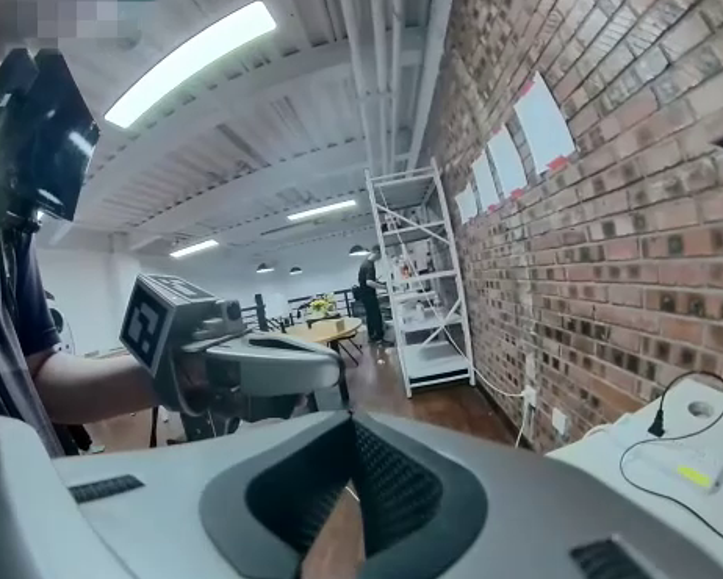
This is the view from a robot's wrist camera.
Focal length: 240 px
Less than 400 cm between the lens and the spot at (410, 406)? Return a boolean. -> true
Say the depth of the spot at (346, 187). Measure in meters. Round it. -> It's about 3.74 m away.
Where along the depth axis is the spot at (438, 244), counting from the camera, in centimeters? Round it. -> Roughly 223 cm.
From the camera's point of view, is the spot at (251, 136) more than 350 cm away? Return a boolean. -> false
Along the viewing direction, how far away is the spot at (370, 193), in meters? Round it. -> The spot at (370, 193) sits about 1.86 m away.
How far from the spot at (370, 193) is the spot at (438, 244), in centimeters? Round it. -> Around 86 cm.
